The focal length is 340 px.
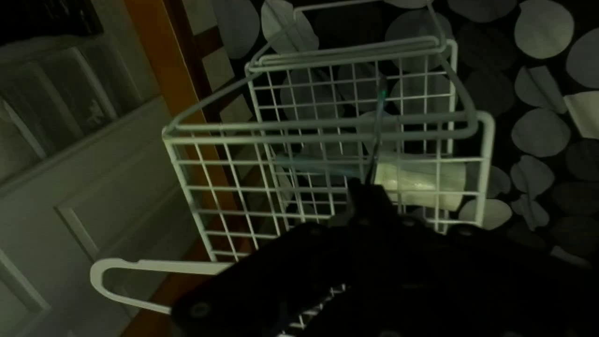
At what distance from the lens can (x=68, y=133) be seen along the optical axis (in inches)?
54.08

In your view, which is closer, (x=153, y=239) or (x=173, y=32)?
(x=173, y=32)

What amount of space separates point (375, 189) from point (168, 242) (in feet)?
5.09

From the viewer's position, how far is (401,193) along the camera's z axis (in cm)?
39.0

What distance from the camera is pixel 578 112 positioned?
492 mm

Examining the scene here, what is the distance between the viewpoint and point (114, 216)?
50.86 inches

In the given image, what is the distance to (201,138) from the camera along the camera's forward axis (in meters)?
0.25

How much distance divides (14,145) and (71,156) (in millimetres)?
243

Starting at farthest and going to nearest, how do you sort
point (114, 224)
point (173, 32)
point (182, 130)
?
point (114, 224), point (173, 32), point (182, 130)

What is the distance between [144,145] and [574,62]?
4.588 feet

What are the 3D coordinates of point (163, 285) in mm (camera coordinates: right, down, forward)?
(-218, 182, 538)

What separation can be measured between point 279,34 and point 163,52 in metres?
0.17

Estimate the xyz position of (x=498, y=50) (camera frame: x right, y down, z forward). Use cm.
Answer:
(27.3, -16.6, 47.9)

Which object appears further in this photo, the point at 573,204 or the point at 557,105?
the point at 573,204

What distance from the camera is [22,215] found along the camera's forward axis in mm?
1023

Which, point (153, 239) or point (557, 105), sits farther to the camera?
point (153, 239)

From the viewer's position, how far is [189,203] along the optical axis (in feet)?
1.05

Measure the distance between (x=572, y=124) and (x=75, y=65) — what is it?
66.01 inches

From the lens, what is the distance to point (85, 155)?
3.928 feet

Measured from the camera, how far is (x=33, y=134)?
125.9 centimetres

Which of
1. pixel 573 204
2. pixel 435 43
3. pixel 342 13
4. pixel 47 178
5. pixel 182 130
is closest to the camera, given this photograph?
pixel 182 130

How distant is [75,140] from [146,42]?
3.747 feet

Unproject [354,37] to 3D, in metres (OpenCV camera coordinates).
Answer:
(0.080, -0.206, 0.534)
